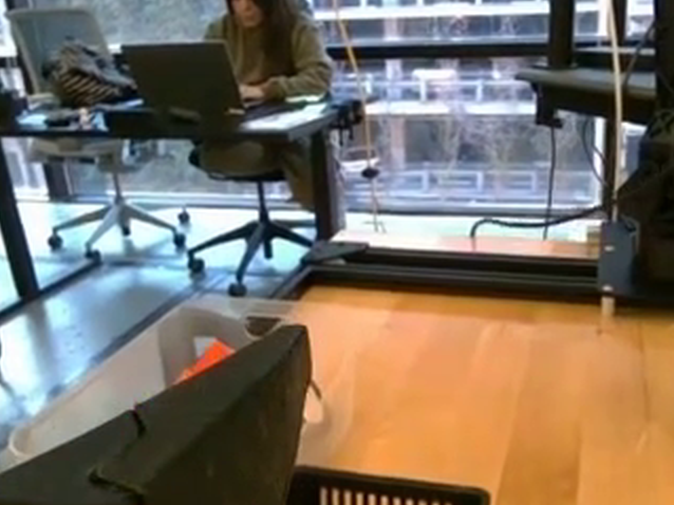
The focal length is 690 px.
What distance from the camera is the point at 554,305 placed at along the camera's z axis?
658 mm

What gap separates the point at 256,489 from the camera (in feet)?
0.285

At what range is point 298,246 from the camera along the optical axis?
3.087 m

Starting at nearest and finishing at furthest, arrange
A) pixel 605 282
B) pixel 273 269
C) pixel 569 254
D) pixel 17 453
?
1. pixel 17 453
2. pixel 605 282
3. pixel 569 254
4. pixel 273 269

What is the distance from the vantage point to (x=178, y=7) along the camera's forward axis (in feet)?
11.686

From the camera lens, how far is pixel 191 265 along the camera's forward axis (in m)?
3.204

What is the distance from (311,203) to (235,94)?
487mm

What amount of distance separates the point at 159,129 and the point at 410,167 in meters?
1.638

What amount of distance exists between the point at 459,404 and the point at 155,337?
22.8cm

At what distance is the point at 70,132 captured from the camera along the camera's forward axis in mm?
2154

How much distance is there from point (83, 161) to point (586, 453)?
3503 millimetres

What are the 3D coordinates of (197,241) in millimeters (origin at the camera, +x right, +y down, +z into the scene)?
(-653, -53, 3407)

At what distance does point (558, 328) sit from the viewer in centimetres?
61.1

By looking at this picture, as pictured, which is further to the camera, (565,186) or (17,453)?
(565,186)

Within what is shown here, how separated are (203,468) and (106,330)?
277.4cm

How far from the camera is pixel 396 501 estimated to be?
364 millimetres

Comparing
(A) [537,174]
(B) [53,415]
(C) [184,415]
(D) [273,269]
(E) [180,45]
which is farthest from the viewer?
(A) [537,174]

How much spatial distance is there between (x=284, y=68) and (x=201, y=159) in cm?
46.2

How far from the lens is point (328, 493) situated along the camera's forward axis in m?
0.377

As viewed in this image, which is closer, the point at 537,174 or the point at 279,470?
the point at 279,470

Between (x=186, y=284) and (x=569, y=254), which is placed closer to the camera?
(x=569, y=254)

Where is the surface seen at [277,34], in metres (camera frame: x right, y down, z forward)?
(-0.214, -0.822, 2.617)

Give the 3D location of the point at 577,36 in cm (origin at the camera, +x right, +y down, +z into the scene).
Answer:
(47.8, -42.8, 129.5)
